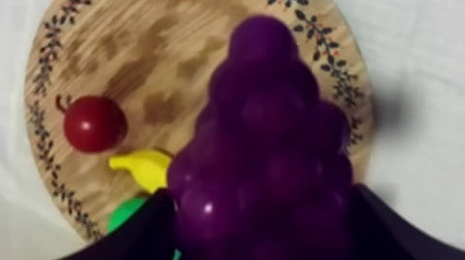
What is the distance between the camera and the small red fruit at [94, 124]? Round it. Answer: 0.29 meters.
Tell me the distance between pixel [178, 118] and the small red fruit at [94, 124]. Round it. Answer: 0.07 meters.
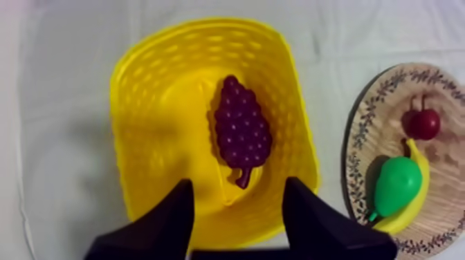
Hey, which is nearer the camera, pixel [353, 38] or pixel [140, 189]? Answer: Pixel [140, 189].
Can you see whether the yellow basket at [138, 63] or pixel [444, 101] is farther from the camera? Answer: Pixel [444, 101].
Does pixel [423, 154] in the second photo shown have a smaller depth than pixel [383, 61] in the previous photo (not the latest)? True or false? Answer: False.
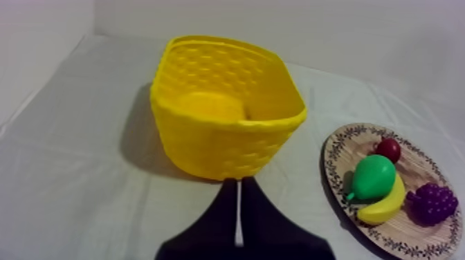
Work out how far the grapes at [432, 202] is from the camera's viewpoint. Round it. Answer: 0.33 meters.
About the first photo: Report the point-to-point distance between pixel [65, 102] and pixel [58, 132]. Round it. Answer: 0.03 meters.
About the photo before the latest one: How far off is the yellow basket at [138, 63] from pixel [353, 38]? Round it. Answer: 0.32 meters.
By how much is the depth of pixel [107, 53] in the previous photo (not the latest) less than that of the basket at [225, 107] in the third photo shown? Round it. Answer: 0.10 meters.
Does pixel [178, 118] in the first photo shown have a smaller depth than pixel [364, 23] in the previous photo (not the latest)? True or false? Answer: True.
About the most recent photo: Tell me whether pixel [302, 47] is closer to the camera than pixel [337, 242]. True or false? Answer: False.
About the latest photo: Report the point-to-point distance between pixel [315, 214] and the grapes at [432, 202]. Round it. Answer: 0.21 meters.
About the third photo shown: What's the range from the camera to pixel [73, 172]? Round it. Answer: 0.31 meters.
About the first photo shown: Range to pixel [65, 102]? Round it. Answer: 0.33 meters.
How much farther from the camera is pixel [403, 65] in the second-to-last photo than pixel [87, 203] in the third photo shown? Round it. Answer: 0.07 meters.
